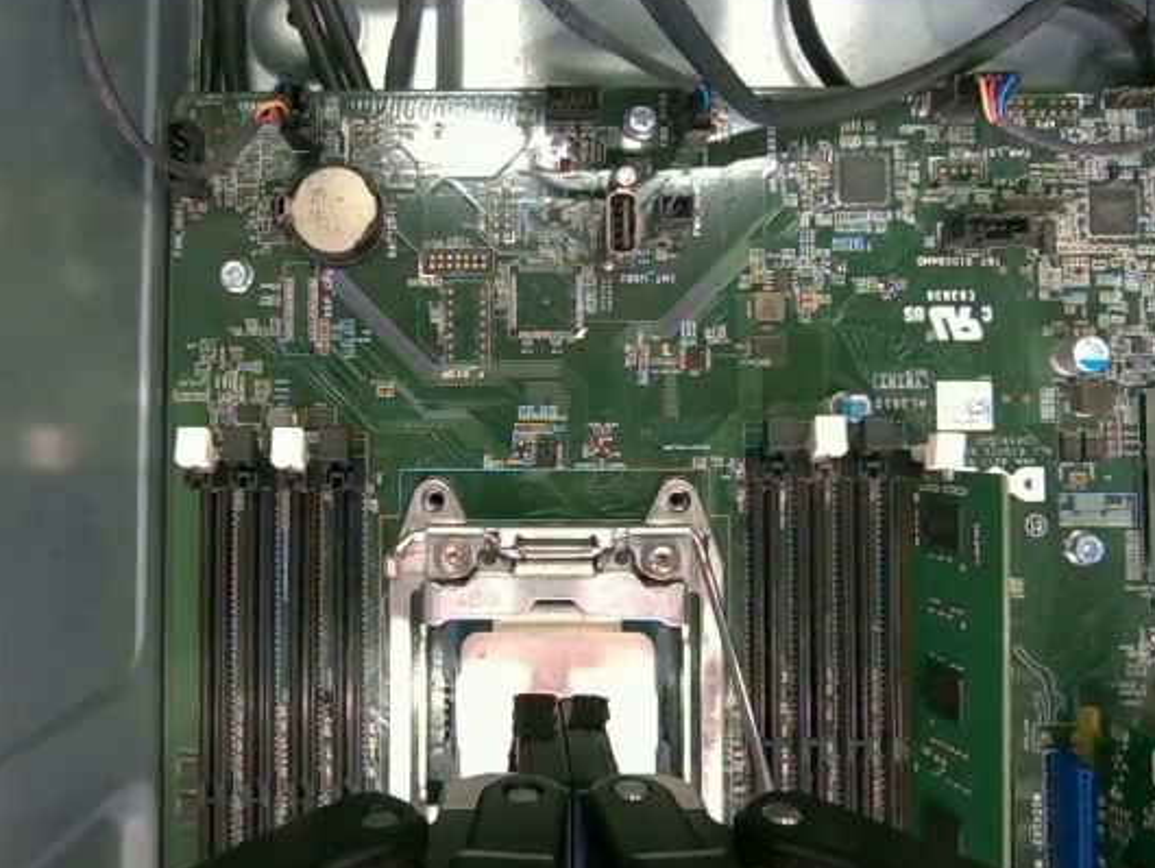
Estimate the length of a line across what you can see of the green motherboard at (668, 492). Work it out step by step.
Real size ≈ 22.4 cm
Opposite edges: (169, 480), (1145, 504)
Apparent size = √((1145 - 169)² + (504 - 480)²) = 976 px
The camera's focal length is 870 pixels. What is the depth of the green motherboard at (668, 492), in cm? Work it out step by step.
Depth = focal length · real size / apparent size = 870 · 22.4 / 976 = 20.0 cm
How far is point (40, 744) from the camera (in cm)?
15.4
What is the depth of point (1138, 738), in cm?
17.1
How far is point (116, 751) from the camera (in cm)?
18.2
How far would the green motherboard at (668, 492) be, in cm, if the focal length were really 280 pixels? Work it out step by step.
Depth = focal length · real size / apparent size = 280 · 22.4 / 976 = 6.4 cm
